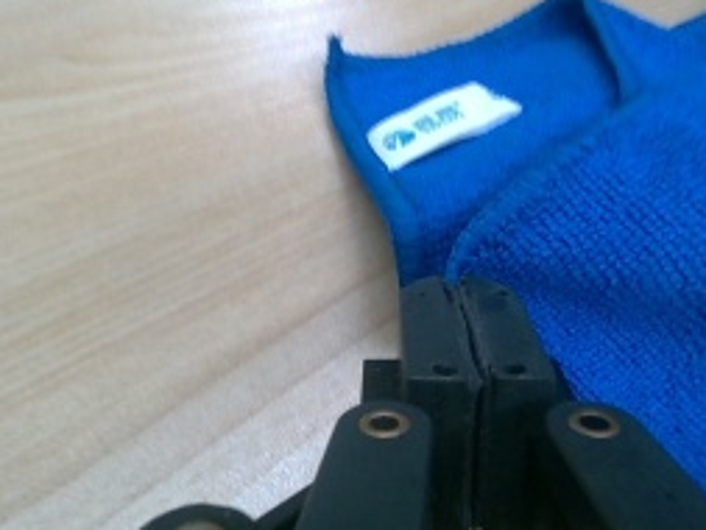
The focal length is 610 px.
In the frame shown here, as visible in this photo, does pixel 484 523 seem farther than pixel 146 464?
No

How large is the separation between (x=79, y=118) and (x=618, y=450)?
0.147 meters

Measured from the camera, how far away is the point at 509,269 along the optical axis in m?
0.109

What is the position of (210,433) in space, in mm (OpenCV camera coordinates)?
(-27, 32, 116)

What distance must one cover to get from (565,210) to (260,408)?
69mm

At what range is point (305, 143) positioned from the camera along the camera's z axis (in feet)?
0.521

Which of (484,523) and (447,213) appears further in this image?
(447,213)

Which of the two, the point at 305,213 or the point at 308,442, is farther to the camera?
the point at 305,213

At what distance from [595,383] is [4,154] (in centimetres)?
14.1

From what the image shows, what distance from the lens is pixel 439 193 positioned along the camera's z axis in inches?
4.95

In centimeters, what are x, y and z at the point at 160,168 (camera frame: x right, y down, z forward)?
(-4.6, -2.3, 15.1)

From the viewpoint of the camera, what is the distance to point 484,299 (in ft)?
0.309

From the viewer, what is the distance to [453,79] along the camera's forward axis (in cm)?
16.7

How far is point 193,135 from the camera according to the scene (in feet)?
0.516

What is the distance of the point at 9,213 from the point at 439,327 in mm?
105

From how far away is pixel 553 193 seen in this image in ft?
0.357

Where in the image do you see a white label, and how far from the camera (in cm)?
[442,124], 14.6 cm

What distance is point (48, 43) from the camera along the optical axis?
172mm
